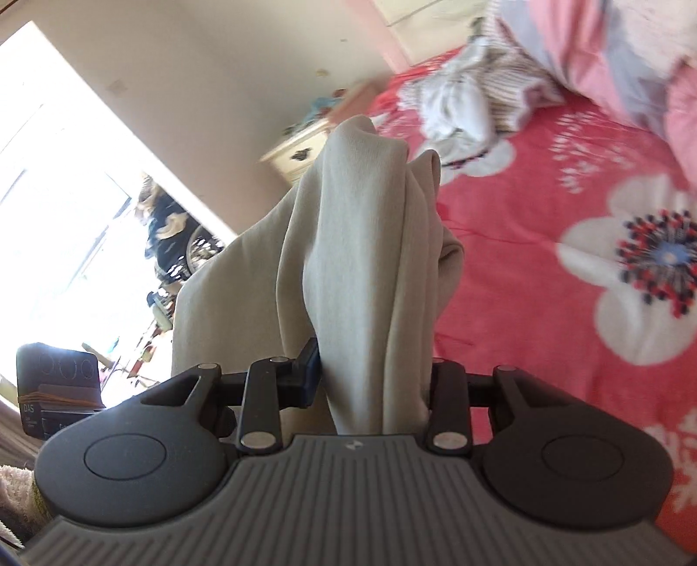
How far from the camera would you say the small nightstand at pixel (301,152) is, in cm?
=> 135.3 cm.
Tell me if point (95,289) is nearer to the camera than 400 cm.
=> Yes.
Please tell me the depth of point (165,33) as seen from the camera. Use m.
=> 1.201 m.
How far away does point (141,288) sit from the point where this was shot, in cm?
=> 262.3 cm.
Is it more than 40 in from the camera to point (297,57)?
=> Yes.
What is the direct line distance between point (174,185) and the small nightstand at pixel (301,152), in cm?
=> 68.6 cm.
